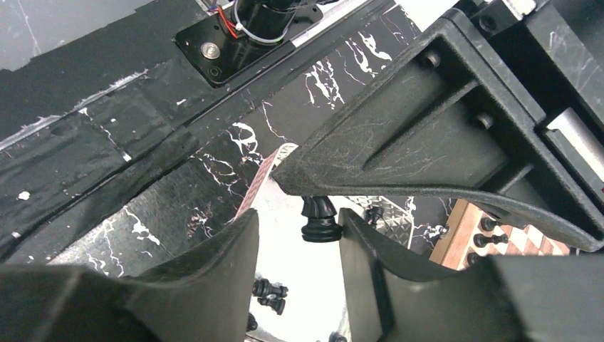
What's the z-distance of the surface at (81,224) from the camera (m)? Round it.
The distance between the lens and the surface at (81,224) is 0.25 m.
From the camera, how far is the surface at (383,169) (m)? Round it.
The surface at (383,169) lies at roughly 0.12 m from the camera.
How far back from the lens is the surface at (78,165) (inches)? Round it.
From the viewpoint of this photo, the surface at (78,165) is 10 in away.
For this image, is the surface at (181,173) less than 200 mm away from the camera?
no
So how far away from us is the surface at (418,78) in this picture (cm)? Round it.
From the viewpoint of this photo, the surface at (418,78) is 11 cm away.
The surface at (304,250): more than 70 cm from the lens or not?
no
